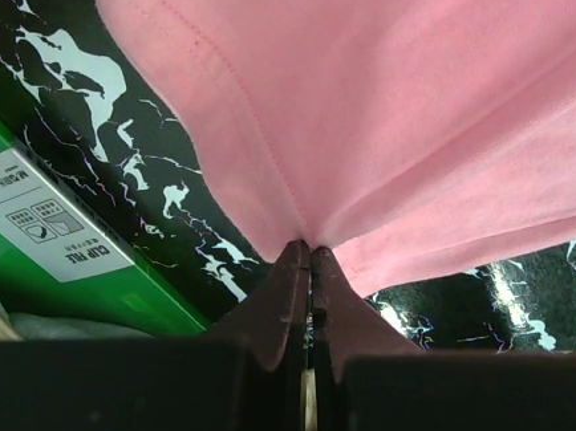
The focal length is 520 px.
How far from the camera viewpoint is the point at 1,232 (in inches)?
9.46

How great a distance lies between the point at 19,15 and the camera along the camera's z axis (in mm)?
177

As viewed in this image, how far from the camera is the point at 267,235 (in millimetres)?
195

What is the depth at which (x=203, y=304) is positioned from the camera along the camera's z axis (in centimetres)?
27.6

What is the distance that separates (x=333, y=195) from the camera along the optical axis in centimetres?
18.3

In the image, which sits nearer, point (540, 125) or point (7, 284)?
point (540, 125)

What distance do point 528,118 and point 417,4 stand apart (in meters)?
0.057

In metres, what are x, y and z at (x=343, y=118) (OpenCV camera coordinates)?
(0.019, -0.034, 0.178)

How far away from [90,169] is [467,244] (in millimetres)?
163

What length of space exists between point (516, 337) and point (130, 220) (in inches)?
7.86

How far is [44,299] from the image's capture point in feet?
0.901

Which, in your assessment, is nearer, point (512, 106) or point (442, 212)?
point (512, 106)

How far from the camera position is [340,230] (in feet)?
0.597

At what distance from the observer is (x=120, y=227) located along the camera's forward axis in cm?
24.4

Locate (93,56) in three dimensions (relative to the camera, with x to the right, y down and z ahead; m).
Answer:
(-0.069, -0.057, 0.185)

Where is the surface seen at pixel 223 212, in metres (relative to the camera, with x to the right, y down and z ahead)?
(-0.026, -0.001, 0.211)

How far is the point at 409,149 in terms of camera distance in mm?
181

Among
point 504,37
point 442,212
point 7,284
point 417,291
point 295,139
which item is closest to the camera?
point 504,37

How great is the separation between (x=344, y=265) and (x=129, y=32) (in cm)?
13.0

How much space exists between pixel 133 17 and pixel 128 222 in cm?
10.6

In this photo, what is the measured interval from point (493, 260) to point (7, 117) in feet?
0.683

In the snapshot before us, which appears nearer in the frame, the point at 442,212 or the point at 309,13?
the point at 309,13

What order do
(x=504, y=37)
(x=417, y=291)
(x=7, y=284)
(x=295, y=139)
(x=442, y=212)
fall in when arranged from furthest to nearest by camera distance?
1. (x=7, y=284)
2. (x=417, y=291)
3. (x=442, y=212)
4. (x=295, y=139)
5. (x=504, y=37)
